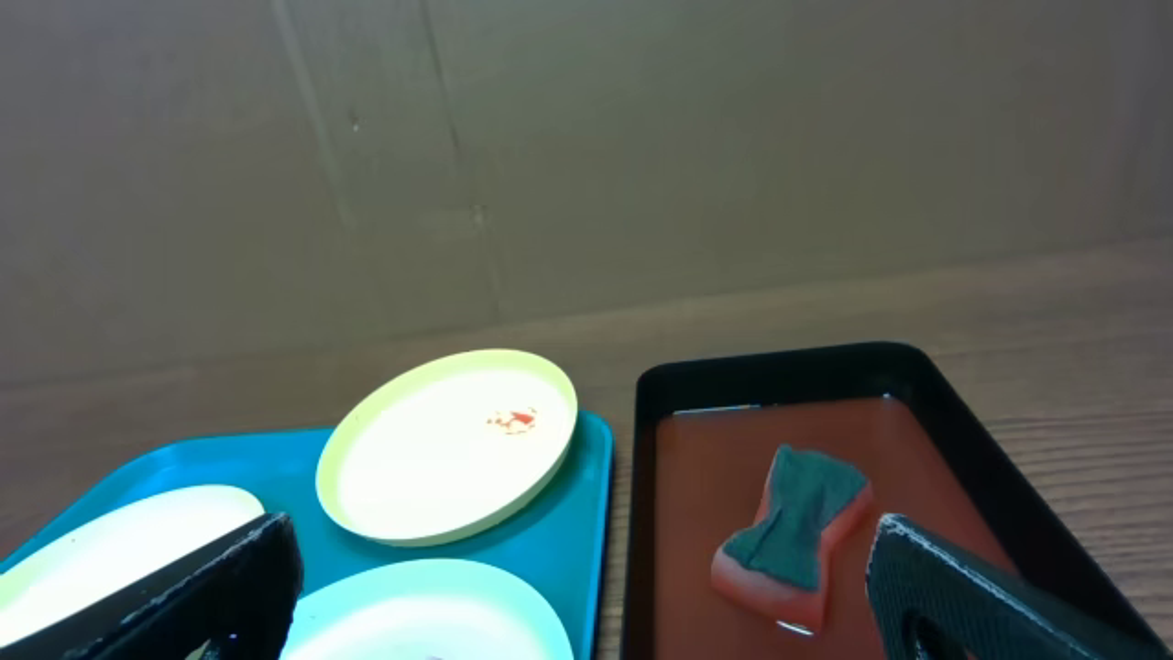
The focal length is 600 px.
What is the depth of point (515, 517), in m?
0.370
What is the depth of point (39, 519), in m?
0.471
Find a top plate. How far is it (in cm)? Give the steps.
Position in the image: (446, 450)
Opposite edges: (324, 511), (572, 387)
Span in the image = √((572 - 324)² + (511 - 387)²) = 277 px
True span ≈ 18.4 cm
Distance = focal length × true span / span in the image = 600 × 18.4 / 277 = 39.9 cm
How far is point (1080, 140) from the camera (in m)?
0.539
